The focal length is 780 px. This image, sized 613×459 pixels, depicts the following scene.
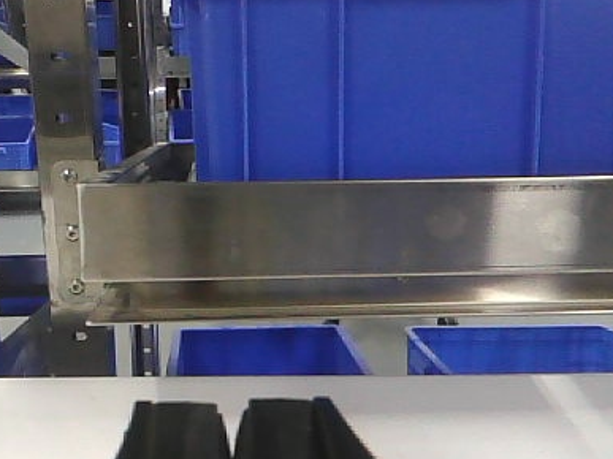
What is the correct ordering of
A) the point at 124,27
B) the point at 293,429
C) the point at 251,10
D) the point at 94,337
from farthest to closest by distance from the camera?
the point at 124,27
the point at 94,337
the point at 251,10
the point at 293,429

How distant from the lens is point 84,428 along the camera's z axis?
0.539 metres

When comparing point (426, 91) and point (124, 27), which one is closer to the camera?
point (426, 91)

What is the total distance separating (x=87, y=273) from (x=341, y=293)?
0.180m

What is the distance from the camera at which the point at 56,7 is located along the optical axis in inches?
23.73

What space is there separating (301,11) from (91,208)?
0.195 m

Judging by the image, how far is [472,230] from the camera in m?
0.557

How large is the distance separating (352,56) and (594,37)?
6.45 inches

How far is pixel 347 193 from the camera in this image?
0.543 metres

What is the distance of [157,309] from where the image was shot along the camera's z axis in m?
0.550

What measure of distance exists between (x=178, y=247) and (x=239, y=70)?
0.423 ft

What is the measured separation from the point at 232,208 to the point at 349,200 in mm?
81

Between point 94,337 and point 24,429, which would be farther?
point 94,337

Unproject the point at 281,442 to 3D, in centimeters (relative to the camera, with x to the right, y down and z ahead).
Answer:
(-0.3, 2.8, 10.1)

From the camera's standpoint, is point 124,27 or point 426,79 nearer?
point 426,79

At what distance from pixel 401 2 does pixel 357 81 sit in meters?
0.059

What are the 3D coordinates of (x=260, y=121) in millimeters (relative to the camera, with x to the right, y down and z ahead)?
(-32, -75, 541)

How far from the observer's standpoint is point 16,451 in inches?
19.96

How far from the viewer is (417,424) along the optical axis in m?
0.558

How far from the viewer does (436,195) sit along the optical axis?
1.804 ft

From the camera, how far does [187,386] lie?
0.618m

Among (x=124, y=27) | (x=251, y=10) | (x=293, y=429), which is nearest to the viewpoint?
(x=293, y=429)

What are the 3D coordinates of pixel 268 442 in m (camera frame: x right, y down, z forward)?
(-0.005, 0.028, 0.101)
